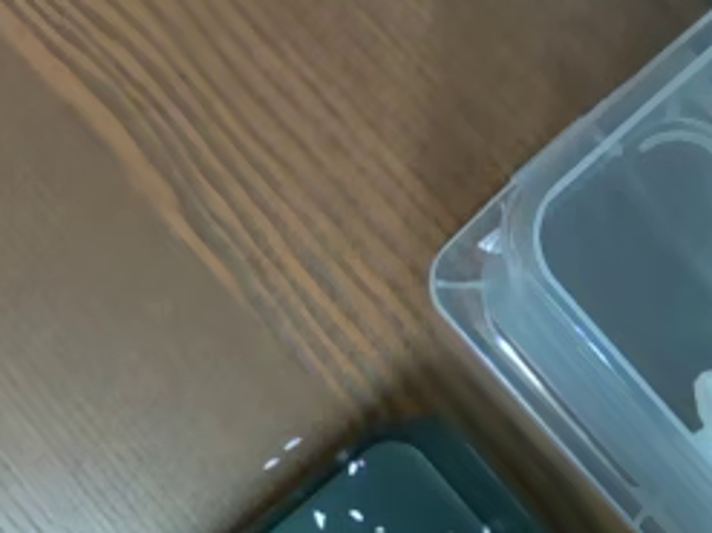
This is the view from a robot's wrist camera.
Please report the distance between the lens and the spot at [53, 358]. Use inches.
13.3 inches.

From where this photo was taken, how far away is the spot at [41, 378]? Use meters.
0.335 meters.

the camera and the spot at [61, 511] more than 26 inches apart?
No.

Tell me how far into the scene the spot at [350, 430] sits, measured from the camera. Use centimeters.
34.2 centimeters.

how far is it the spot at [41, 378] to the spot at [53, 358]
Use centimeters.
0.9 centimeters.

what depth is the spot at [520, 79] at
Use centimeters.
36.9 centimeters.

